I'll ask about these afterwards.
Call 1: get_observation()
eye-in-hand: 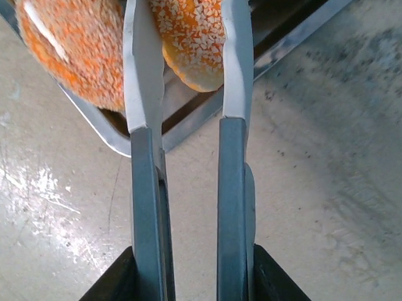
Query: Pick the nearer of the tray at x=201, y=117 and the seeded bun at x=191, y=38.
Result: The seeded bun
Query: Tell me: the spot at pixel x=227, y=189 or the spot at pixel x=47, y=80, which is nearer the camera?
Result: The spot at pixel x=227, y=189
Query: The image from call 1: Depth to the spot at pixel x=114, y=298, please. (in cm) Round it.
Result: About 6 centimeters
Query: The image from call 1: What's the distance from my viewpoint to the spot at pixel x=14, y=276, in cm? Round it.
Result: About 23 centimeters
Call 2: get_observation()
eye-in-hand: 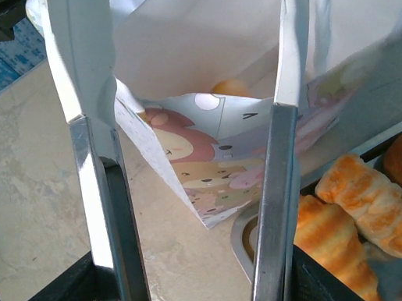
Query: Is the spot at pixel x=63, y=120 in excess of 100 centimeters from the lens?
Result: No
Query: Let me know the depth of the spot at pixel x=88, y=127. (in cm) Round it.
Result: About 9 centimeters
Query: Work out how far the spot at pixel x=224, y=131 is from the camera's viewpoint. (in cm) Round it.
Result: About 13 centimeters
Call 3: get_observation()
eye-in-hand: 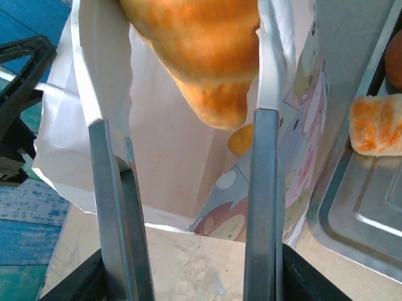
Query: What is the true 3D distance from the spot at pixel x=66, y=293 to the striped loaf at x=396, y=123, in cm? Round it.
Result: About 32 centimeters
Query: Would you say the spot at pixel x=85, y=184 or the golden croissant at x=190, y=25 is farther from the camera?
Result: The spot at pixel x=85, y=184
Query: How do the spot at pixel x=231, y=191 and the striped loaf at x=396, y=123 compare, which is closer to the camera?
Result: The spot at pixel x=231, y=191
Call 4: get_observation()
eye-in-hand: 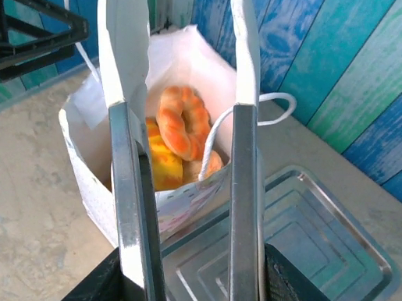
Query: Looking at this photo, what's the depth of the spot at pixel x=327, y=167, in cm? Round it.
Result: About 61 centimeters
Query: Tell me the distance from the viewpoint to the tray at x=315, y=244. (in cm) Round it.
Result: About 52 centimeters
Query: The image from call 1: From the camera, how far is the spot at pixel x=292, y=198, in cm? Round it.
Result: About 23 centimeters
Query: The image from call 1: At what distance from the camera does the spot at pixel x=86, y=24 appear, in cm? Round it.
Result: About 17 centimeters
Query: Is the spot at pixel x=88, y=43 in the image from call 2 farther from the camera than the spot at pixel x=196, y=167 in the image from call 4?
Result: No
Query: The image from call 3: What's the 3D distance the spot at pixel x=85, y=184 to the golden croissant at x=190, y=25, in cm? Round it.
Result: About 11 centimeters
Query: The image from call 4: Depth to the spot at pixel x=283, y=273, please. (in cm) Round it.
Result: About 7 centimeters
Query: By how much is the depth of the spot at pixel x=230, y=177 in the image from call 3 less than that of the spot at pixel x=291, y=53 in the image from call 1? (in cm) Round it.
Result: 8 centimeters
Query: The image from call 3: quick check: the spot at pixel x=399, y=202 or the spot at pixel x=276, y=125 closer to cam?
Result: The spot at pixel x=276, y=125
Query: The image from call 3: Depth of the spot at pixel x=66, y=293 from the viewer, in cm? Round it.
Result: About 6 centimeters
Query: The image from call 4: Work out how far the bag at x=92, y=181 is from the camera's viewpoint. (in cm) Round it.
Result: About 26 centimeters
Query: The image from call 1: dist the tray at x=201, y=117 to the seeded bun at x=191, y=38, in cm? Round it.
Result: About 9 centimeters
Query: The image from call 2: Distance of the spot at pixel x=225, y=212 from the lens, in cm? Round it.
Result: About 30 centimeters
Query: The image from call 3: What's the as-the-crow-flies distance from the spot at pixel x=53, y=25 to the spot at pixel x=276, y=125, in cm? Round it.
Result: About 59 centimeters
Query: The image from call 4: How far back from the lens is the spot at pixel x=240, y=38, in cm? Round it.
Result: About 11 centimeters
